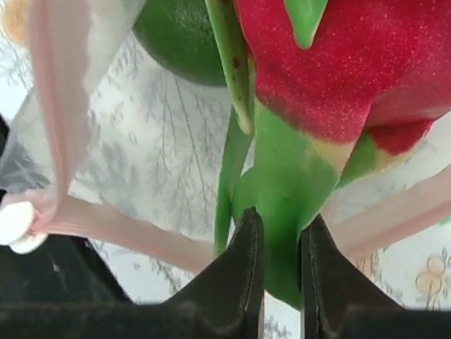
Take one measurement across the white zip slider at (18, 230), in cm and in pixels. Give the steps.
True size ≈ 1.6 cm
Endpoints: (11, 248), (31, 203)
Apparent size = √((31 − 11)² + (248 − 203)²) = 49 px
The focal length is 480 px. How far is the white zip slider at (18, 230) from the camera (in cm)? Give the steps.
Distance from the camera = focal length × true size ÷ apparent size = 480 × 1.6 ÷ 49 = 15.7 cm
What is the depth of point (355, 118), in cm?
11.0
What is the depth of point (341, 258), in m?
0.102
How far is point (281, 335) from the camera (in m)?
0.255
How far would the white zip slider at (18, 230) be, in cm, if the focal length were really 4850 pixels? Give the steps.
Distance from the camera = focal length × true size ÷ apparent size = 4850 × 1.6 ÷ 49 = 158.4 cm
